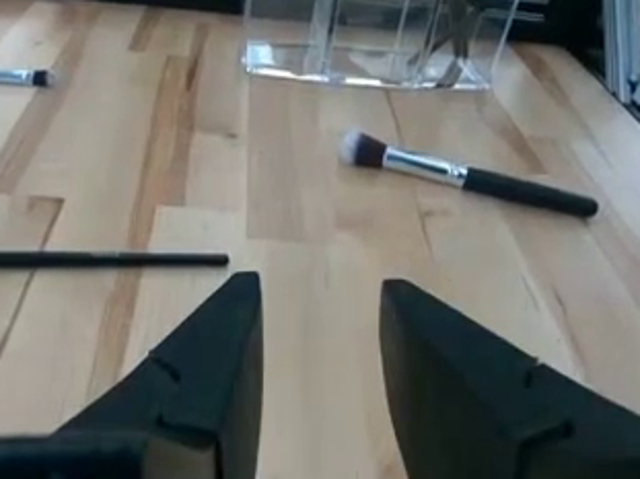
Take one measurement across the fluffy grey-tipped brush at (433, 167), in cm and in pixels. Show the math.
Physical size ≈ 14.4 cm
Opposite edges: (341, 144), (597, 208)
Size in pixels = √((597 − 341)² + (208 − 144)²) = 264 px
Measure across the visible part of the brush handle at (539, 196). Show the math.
Physical size ≈ 7.2 cm
Opposite edges: (465, 177), (595, 211)
Size in pixels = √((595 − 465)² + (211 − 177)²) = 134 px
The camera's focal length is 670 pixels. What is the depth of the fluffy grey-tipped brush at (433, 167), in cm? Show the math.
Depth = focal length × physical size / size in pixels = 670 × 14.4 / 264 = 36.5 cm
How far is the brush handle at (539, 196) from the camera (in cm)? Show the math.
Depth = focal length × physical size / size in pixels = 670 × 7.2 / 134 = 36.0 cm
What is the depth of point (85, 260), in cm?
28.3
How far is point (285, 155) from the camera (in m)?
0.386
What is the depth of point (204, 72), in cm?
47.0
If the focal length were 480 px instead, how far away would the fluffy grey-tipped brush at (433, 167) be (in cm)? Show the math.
Depth = focal length × physical size / size in pixels = 480 × 14.4 / 264 = 26.2 cm
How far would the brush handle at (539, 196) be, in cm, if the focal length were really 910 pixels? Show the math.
Depth = focal length × physical size / size in pixels = 910 × 7.2 / 134 = 48.9 cm
